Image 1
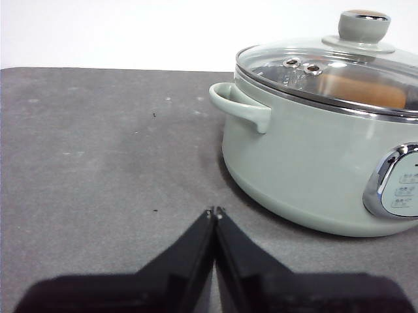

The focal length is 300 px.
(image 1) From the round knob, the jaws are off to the left as seen in the photo.
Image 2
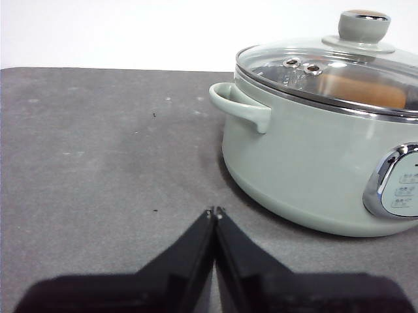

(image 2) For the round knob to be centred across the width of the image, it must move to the left.
